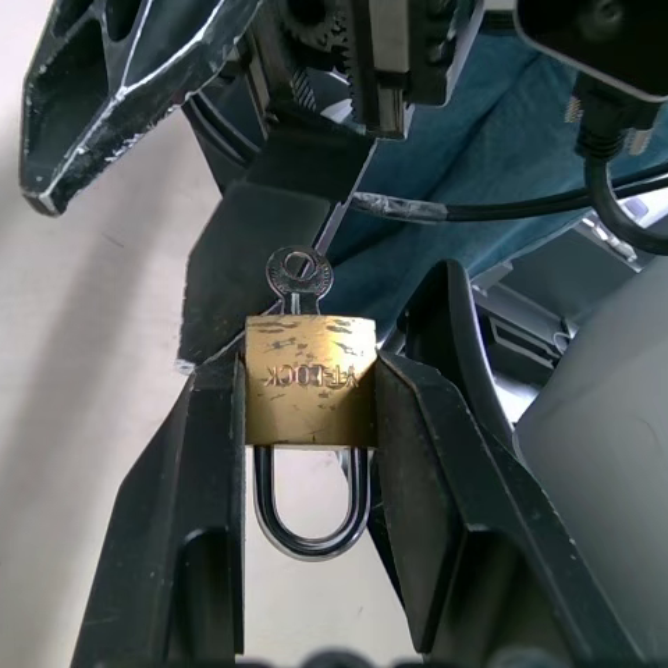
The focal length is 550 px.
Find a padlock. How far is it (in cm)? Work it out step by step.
Pixel: (308, 361)
Opposite edges: (311, 248), (311, 560)
Span in pixels = 560 − 248 = 312 px
Real span ≈ 5.9 cm
Distance = focal length × real span ÷ span in pixels = 550 × 5.9 ÷ 312 = 10.4 cm
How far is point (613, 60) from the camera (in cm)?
11.6
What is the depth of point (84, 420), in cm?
19.7
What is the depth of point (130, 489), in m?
0.068
